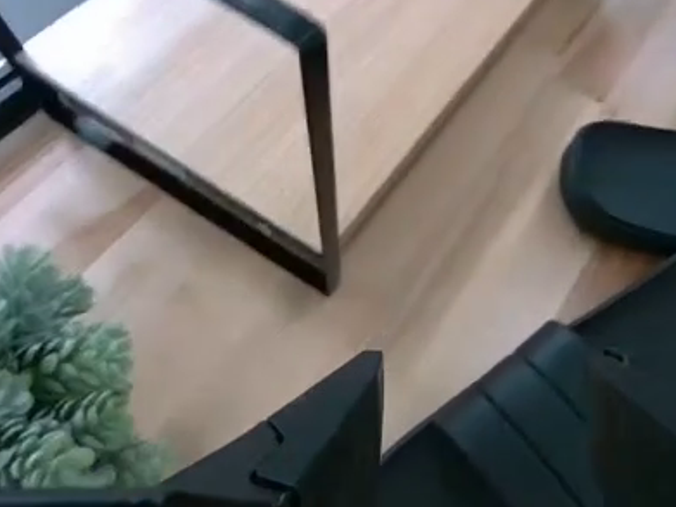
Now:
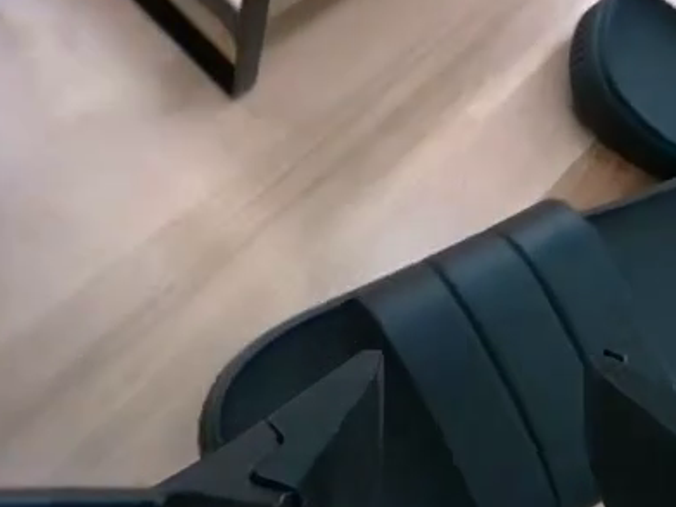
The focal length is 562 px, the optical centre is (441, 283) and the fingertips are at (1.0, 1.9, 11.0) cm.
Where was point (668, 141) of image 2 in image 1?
[654, 231]
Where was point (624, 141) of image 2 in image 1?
[621, 238]
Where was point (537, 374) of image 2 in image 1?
[567, 452]
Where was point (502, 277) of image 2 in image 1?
[526, 388]
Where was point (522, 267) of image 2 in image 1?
[539, 378]
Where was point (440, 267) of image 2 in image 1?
[483, 389]
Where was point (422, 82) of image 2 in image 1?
[455, 240]
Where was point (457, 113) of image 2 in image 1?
[487, 253]
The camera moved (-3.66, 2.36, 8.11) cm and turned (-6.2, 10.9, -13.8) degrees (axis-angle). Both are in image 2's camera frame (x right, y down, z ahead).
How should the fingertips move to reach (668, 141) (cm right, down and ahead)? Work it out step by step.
Match in image 1: (654, 231)
Lens distortion: small
With the camera's turn undone = (654, 231) rotated by (6.2, -10.9, 13.8) degrees = (554, 212)
Disparity in x = 554 − 668 = -114 px
Pixels from centre = 554 − 441 = 113 px
Depth = (focal length × move right − pixels from centre × move ahead) ÷ disparity = (562 × (-3.66) − 113 × 8.11) ÷ (-114) = (-2056.92 − 916.43) ÷ (-114) = -2973.35 ÷ (-114) = 26.1 cm
Right of the camera = (x − centre x) × depth ÷ focal length = (668 − 441) × 26.1 ÷ 562 = 10.5 cm
Down from the camera = (y − centre y) × depth ÷ focal length = (141 − 283) × 26.1 ÷ 562 = -6.6 cm
From the fingertips = (right, down, depth) − fingertips = (10.5, -6.6, 26.1) − (1.0, 1.9, 11.0) = (9.5, -8.5, 15.1) cm
Between the fingers? no
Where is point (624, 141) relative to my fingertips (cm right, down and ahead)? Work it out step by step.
Match in image 1: (621, 238)
Lens distortion: small
With the camera's turn undone = (621, 238) rotated by (6.2, -10.9, 13.8) degrees = (523, 210)
Disparity in x = 523 − 624 = -101 px
Pixels from centre = 523 − 441 = 82 px
Depth = (focal length × move right − pixels from centre × move ahead) ÷ disparity = (562 × (-3.66) − 82 × 8.11) ÷ (-101) = (-2056.92 − 665.02) ÷ (-101) = -2721.94 ÷ (-101) = 26.9 cm
Right of the camera ≈ 8.9 cm
Down from the camera ≈ -6.9 cm
From the fingertips = (right, down, depth) − fingertips = (8.9, -6.9, 26.9) − (1.0, 1.9, 11.0) = (7.9, -8.8, 15.9) cm
Between the fingers? no
